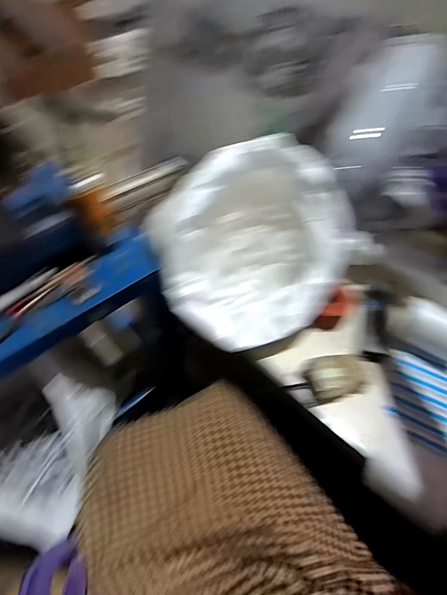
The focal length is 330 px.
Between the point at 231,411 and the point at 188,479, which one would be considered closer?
the point at 188,479

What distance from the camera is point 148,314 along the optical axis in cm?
117.8

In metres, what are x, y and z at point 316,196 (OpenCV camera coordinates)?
(0.171, -0.186, 0.605)

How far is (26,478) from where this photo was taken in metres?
0.685

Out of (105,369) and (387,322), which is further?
(105,369)

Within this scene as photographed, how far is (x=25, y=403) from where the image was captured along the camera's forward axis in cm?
78.3

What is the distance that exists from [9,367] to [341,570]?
0.582 meters

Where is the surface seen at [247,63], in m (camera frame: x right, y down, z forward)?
(0.052, -0.515, 0.724)

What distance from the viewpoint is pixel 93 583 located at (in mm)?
424

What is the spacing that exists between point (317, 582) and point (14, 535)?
0.527m

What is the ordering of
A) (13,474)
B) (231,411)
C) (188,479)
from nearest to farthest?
(188,479)
(231,411)
(13,474)

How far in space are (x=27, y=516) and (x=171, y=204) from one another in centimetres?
65.5

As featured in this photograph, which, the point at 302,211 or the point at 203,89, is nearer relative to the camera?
the point at 302,211

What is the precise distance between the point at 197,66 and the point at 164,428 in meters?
0.798

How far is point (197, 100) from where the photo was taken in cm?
85.8

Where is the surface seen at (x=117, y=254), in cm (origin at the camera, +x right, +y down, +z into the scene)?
(-22.3, -9.0, 69.1)

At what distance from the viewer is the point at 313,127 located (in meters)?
0.796

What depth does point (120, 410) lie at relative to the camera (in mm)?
910

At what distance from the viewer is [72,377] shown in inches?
39.70

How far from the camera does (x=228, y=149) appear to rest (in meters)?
0.623

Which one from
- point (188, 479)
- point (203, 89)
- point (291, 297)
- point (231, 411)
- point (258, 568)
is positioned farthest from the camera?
point (203, 89)

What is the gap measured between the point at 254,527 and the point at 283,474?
0.090 metres

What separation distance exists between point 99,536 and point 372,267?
686 millimetres
